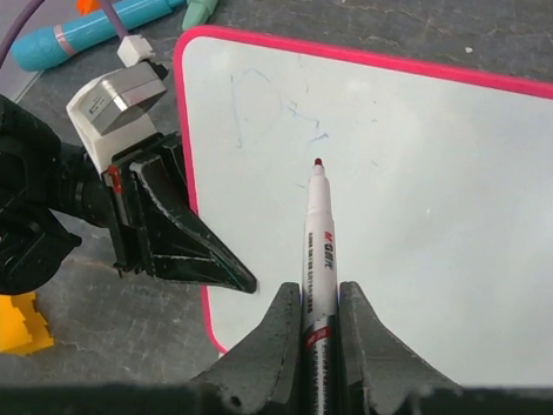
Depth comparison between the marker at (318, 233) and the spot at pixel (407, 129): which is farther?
spot at pixel (407, 129)
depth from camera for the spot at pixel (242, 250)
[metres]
0.37
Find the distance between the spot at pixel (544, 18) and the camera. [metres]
0.50
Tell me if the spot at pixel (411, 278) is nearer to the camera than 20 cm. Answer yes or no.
No
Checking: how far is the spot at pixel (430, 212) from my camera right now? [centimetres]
29
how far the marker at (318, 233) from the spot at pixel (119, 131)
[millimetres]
251
